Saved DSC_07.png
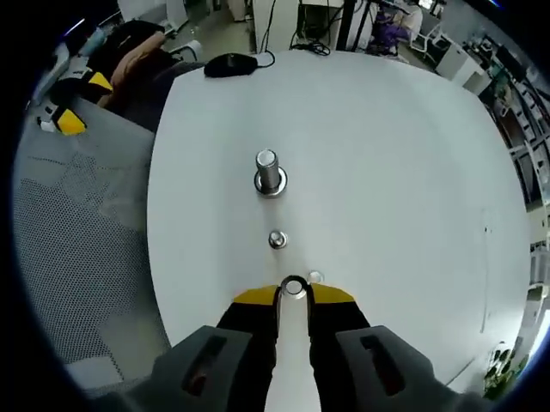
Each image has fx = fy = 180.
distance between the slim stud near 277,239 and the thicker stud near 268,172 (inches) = 3.1
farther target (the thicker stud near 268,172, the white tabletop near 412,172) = white tabletop
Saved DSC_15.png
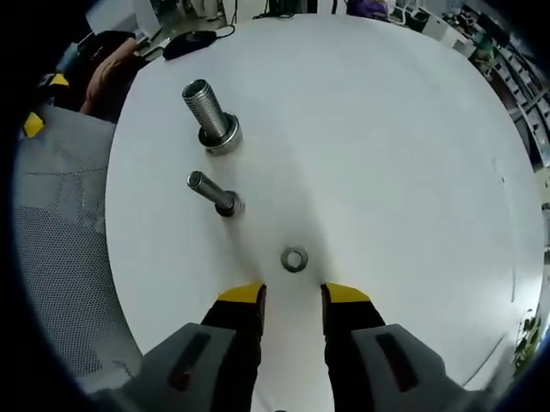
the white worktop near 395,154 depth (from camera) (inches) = 5.8
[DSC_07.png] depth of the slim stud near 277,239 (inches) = 7.8
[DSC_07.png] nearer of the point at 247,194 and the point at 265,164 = point at 265,164
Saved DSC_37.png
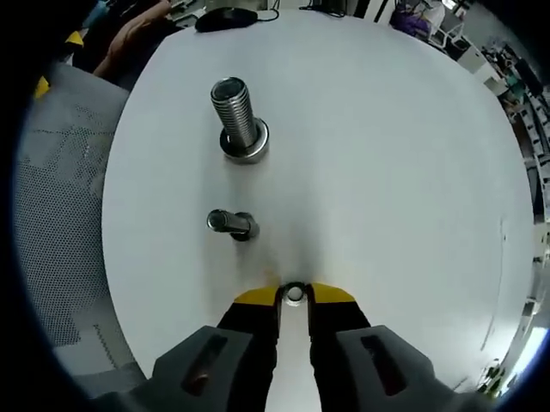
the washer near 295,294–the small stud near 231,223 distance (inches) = 3.1
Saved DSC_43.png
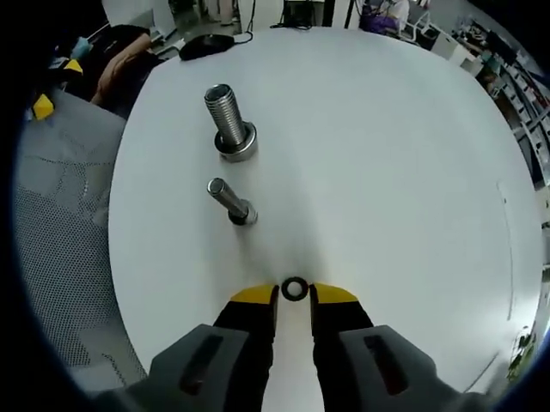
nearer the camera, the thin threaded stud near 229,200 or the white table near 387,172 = thin threaded stud
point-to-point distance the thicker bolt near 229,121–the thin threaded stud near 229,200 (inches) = 2.3
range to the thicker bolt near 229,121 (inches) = 4.3
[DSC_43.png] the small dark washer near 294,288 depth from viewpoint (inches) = 4.9
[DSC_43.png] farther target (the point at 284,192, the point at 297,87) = point at 297,87
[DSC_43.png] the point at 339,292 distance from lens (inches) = 3.6
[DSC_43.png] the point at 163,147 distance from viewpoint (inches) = 6.4
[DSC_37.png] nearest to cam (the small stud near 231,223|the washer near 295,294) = small stud
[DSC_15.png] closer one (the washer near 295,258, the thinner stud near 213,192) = thinner stud
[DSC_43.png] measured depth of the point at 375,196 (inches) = 5.6
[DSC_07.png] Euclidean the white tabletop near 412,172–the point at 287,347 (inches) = 11.9
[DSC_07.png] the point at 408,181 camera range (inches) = 8.8
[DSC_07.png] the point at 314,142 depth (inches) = 9.3
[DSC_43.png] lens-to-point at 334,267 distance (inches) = 5.0
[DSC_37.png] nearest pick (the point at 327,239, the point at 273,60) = point at 327,239
